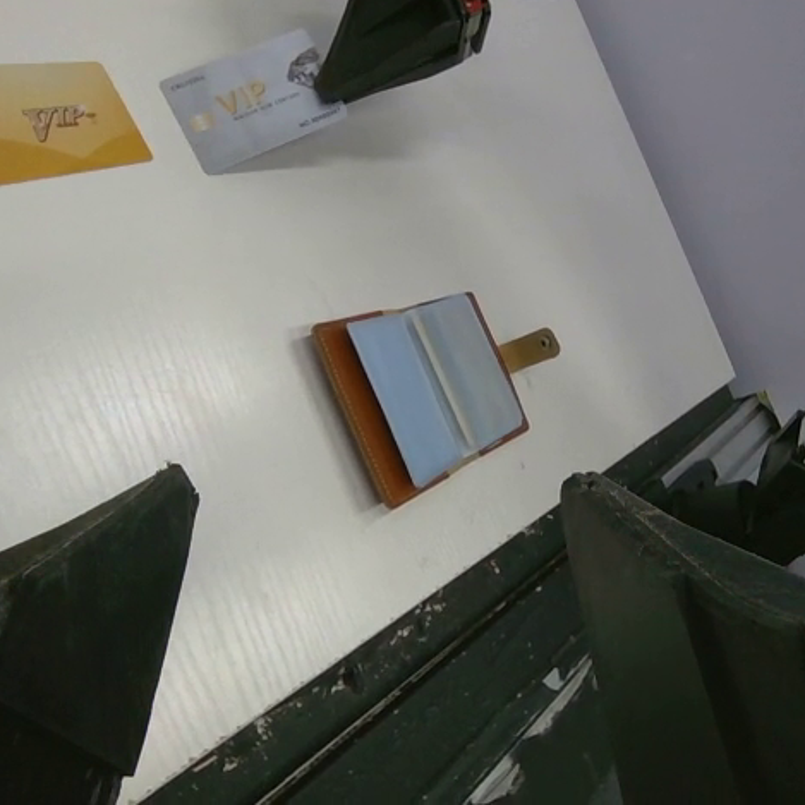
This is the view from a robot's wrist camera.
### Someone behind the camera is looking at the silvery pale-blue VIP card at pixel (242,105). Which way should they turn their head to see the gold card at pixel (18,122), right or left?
Left

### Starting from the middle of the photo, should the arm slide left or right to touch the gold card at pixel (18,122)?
Left

